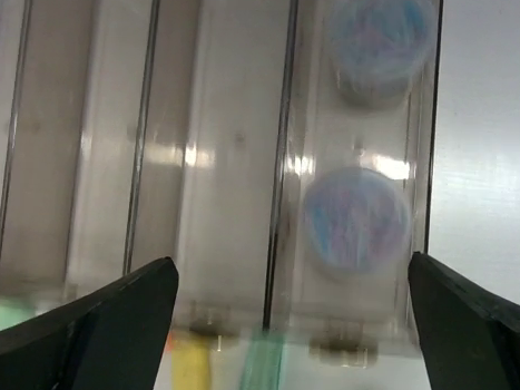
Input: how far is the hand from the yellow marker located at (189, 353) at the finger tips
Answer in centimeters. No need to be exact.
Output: 16
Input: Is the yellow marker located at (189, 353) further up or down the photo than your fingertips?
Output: down
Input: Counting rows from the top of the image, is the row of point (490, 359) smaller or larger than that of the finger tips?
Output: larger
